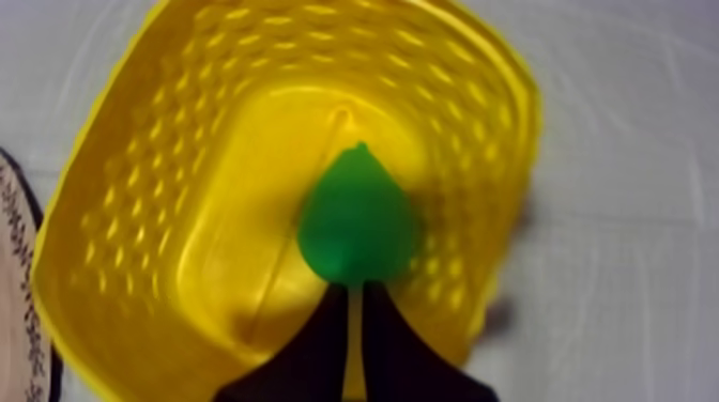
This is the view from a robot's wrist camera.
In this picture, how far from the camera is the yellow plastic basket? It's 22.7 cm away.
